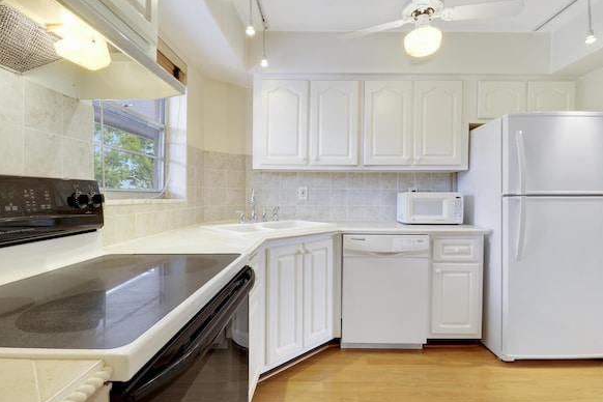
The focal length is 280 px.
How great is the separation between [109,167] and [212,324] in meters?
1.24

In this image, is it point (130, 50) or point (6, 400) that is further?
point (130, 50)

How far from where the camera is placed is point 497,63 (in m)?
2.28

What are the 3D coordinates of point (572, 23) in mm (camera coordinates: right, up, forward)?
(2059, 1347, 2066)

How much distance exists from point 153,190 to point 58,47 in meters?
1.24

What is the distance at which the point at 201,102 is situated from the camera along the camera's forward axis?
94.2 inches

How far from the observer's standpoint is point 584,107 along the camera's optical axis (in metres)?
2.21

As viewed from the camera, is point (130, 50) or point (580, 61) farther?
point (580, 61)

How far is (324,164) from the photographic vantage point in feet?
7.66

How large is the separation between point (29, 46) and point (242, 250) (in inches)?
36.0

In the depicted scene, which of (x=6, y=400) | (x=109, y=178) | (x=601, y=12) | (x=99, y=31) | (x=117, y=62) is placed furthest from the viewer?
(x=601, y=12)

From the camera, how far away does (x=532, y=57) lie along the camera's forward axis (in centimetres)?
226

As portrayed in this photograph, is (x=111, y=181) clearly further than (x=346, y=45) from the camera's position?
No

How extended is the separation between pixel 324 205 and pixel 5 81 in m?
2.13

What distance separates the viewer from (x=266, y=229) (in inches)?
82.2

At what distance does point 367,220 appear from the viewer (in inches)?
103

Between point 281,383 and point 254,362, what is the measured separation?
37cm

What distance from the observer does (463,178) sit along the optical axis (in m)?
2.41

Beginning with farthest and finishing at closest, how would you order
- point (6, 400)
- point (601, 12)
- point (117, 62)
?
point (601, 12), point (117, 62), point (6, 400)

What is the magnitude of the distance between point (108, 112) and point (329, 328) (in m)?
1.90

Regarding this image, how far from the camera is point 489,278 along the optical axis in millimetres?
2018

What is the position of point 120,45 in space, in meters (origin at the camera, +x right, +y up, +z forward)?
(-0.46, 0.39, 0.73)

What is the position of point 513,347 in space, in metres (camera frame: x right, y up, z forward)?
(1.44, -0.99, 1.85)
